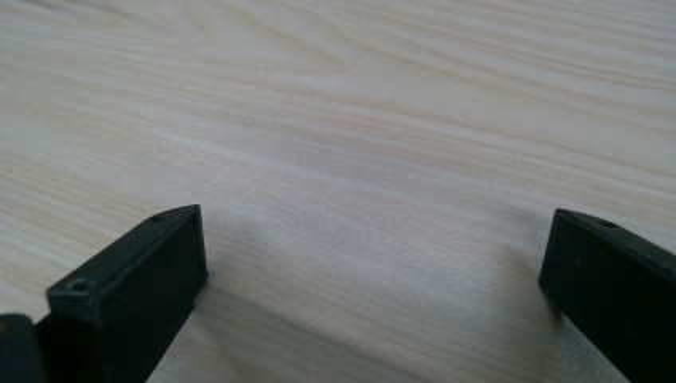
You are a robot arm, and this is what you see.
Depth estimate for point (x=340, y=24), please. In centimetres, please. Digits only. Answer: 14.6
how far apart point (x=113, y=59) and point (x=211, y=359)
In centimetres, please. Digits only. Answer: 12.1
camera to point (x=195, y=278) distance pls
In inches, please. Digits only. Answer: 3.2
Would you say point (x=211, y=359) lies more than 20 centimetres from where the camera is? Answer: No
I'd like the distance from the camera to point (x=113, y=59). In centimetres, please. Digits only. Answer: 13.7
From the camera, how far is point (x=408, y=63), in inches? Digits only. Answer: 5.4
